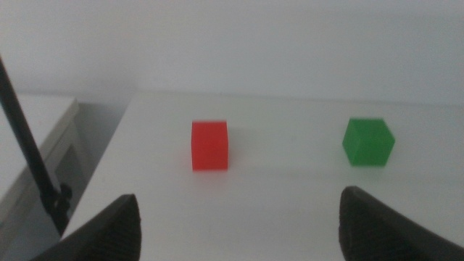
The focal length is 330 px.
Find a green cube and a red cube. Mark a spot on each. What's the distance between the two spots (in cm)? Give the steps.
Green cube: at (367, 140), depth ≈ 46.6 cm
Red cube: at (210, 141), depth ≈ 44.6 cm
Gap in the image plane ≈ 22.1 cm
Depth gap = 46.6 - 44.6 = 2.0 cm
Total distance = √(gap in the image plane² + depth gap²) = √(22.1² + 2.0²) = 22.2 cm
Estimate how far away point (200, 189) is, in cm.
44.7
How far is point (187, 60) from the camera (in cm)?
60.3
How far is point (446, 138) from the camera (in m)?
0.565
